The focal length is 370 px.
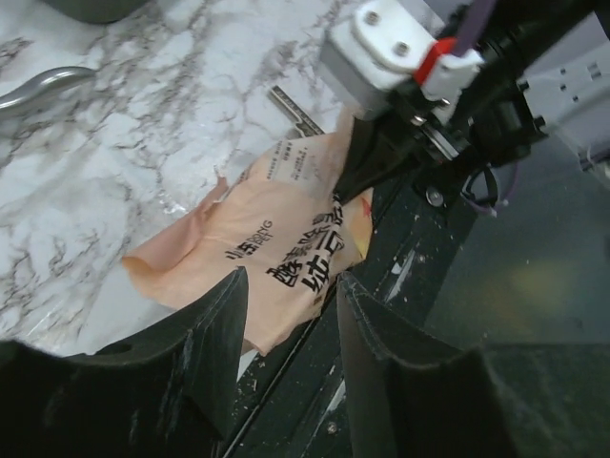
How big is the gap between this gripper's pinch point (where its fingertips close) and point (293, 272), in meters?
0.09

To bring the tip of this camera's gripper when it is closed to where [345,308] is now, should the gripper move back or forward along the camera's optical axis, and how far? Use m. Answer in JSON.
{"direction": "back", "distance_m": 0.031}

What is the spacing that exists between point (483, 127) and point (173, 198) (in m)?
0.39

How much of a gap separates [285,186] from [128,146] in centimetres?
17.9

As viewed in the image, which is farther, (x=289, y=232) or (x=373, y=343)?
(x=289, y=232)

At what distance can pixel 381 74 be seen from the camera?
160mm

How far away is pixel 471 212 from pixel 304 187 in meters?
0.34

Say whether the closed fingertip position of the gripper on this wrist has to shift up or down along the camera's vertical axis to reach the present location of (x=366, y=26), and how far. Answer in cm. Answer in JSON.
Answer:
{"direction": "up", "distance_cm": 10.8}

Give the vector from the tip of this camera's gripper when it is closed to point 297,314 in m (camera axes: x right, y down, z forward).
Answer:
(0.001, 0.030, 0.076)

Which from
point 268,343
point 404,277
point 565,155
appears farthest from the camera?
point 565,155

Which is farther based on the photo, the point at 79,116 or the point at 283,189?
the point at 79,116

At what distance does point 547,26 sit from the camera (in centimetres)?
20.8

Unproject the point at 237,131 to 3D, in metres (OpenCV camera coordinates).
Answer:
(-0.083, -0.121, 0.442)

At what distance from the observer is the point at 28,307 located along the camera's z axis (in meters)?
0.32

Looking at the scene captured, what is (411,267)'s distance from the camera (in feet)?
1.62

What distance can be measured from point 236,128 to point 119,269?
0.675 feet

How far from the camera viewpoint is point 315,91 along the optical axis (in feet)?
1.66

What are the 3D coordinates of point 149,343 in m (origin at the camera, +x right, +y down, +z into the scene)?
(-0.033, 0.023, 0.078)

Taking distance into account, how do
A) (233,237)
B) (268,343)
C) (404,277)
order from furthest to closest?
(404,277), (233,237), (268,343)

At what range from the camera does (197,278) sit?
0.23 metres

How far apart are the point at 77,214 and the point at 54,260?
0.155 ft

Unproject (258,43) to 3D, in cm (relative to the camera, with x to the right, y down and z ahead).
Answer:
(-6.4, -25.0, 48.8)

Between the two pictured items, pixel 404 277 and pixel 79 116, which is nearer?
pixel 79 116

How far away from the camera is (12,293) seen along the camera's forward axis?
31.3cm

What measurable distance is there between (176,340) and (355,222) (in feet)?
0.88

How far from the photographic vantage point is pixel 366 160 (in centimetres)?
27.1

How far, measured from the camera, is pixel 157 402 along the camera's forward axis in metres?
0.06
